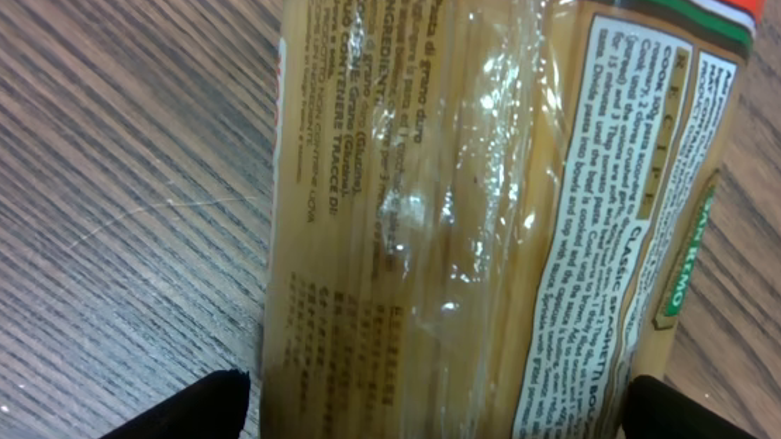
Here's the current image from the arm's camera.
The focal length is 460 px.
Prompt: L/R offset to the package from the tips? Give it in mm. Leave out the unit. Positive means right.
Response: +11

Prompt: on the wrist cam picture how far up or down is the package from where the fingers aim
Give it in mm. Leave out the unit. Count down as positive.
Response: -60

